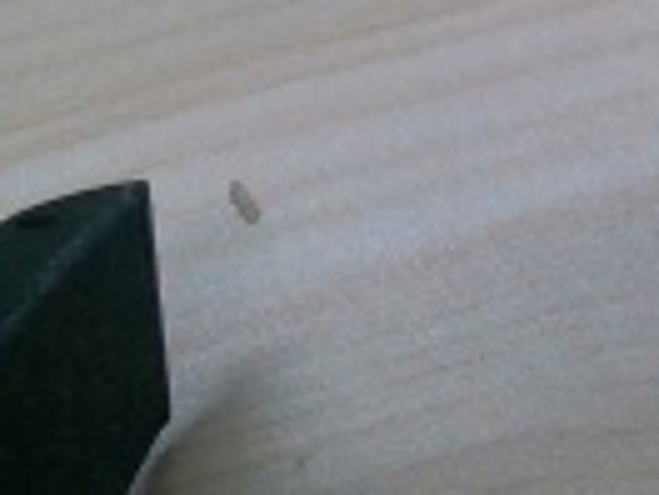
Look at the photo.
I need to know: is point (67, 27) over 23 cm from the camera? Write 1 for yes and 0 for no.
0
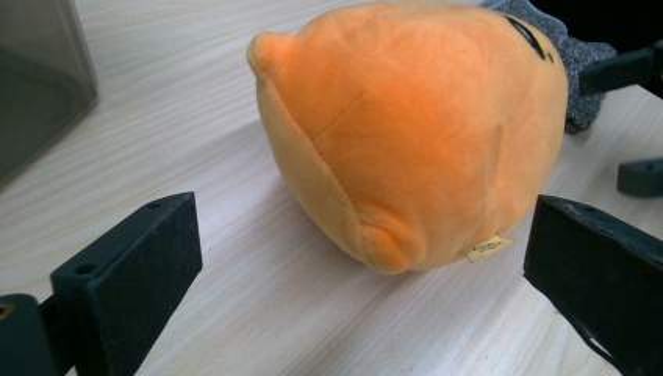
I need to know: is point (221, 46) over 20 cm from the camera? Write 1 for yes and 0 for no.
1
